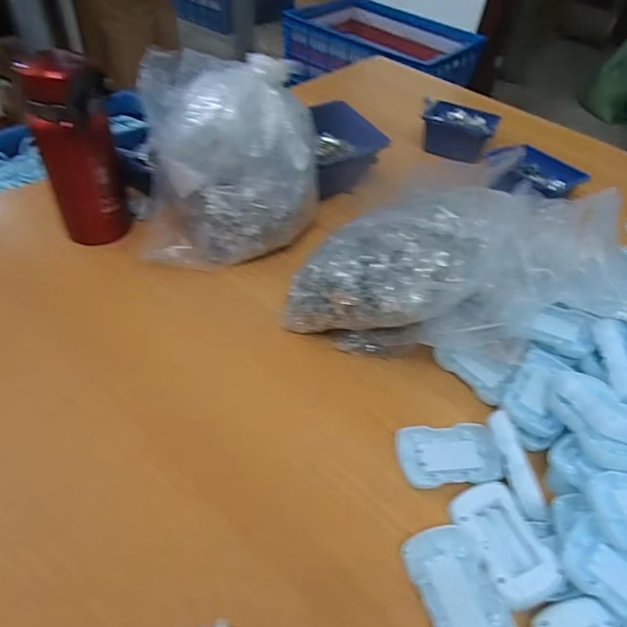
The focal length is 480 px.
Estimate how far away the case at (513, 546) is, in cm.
37.1
